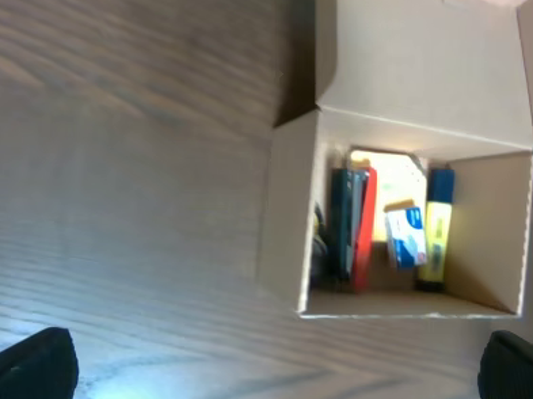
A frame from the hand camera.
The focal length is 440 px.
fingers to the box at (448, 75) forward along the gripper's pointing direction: 27 centimeters
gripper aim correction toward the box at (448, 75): 13 centimeters right / 1 centimeter up
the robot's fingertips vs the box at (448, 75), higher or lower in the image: lower
